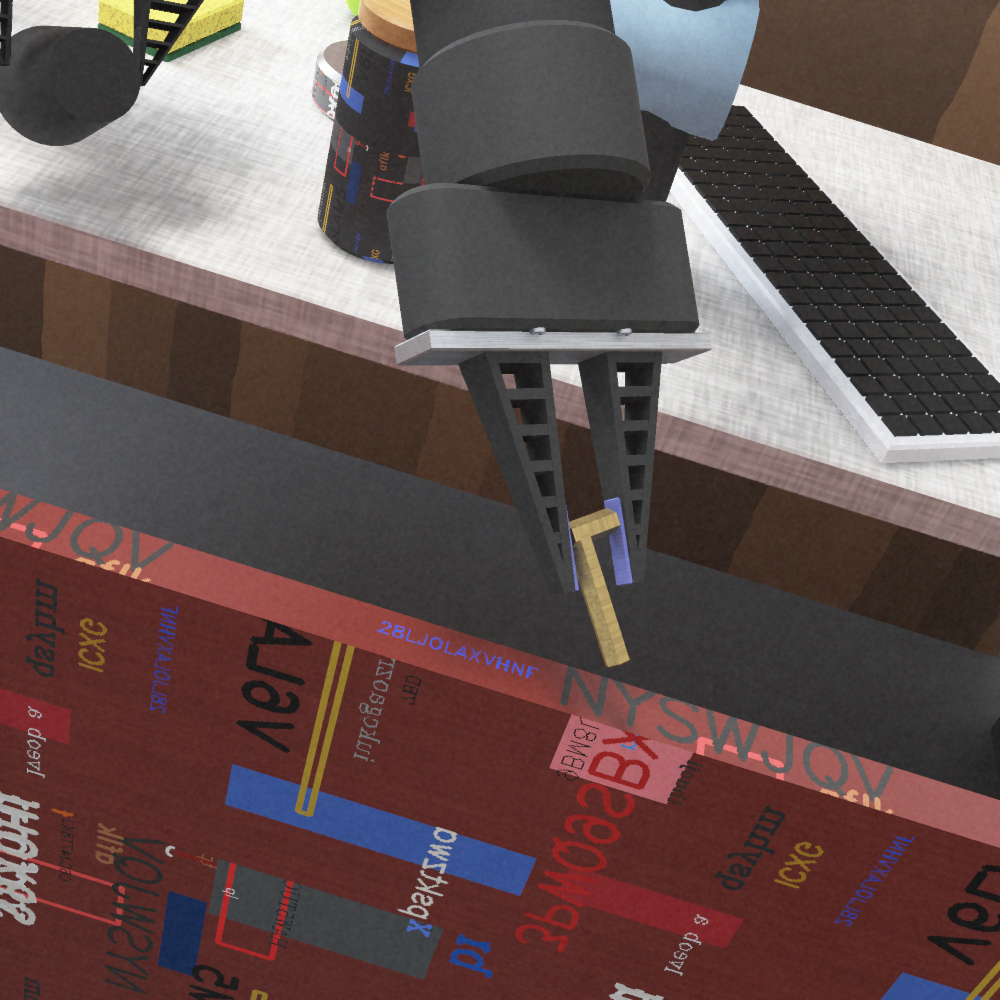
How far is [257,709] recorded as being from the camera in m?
0.45

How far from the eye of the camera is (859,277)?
94.2 centimetres

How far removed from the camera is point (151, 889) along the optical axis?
1.730 ft

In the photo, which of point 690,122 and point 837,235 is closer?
point 690,122

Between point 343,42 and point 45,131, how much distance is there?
0.30 m

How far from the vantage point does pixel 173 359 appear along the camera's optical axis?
1680 mm

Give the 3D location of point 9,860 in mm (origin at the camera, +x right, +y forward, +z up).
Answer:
(-191, 533, -141)

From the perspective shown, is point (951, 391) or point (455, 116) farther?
point (951, 391)

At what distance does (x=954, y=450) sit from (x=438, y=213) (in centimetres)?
51.5

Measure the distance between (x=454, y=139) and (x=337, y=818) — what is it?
235mm

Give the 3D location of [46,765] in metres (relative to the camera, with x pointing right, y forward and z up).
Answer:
(-0.163, 0.492, -0.095)

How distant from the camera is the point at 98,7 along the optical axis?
0.97 metres

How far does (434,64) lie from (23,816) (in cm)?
31.4

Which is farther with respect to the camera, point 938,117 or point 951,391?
point 938,117

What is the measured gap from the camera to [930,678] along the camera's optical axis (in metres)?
1.67

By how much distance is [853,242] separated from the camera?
977 mm

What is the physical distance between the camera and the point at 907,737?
1578 millimetres
